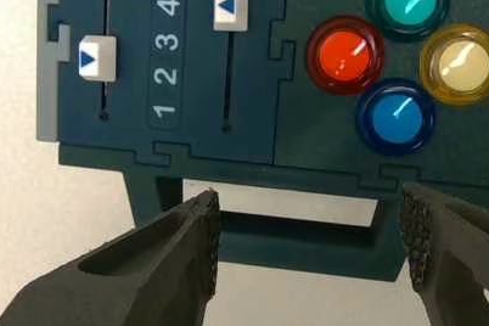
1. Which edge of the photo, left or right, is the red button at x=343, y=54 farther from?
left
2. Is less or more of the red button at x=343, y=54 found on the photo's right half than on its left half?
more
